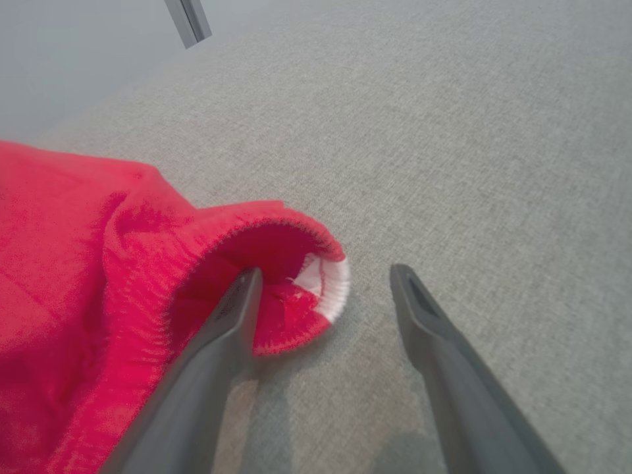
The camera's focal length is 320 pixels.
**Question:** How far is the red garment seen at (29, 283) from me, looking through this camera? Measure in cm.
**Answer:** 7.3

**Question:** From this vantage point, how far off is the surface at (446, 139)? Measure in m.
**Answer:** 0.171

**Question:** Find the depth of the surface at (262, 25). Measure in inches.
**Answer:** 12.0

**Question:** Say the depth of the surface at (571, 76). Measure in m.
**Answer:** 0.200

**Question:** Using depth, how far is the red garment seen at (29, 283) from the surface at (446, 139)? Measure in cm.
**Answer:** 17.6

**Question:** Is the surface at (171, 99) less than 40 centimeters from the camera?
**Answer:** yes

